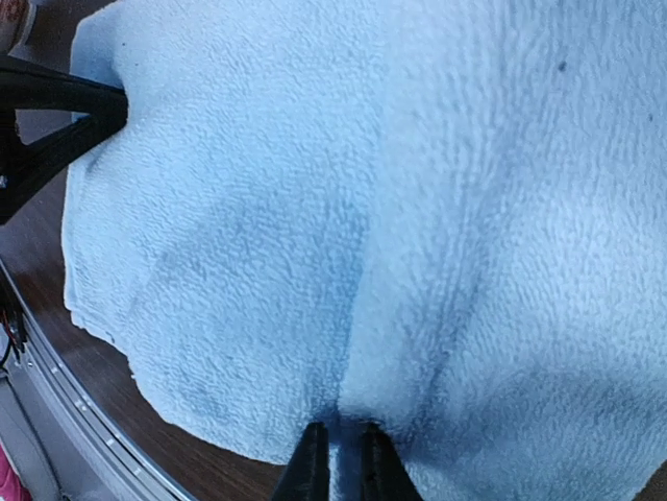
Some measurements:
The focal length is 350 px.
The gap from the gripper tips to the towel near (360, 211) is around 6 centimeters.
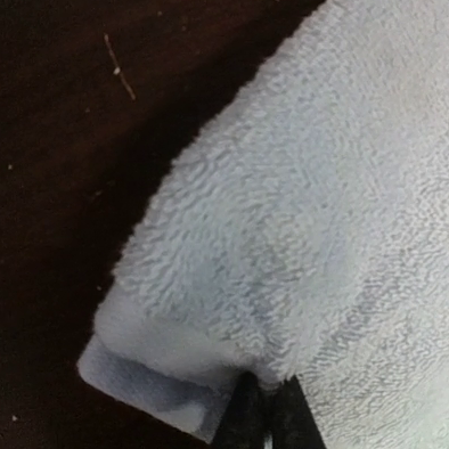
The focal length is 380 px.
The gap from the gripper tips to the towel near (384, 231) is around 5 centimeters.
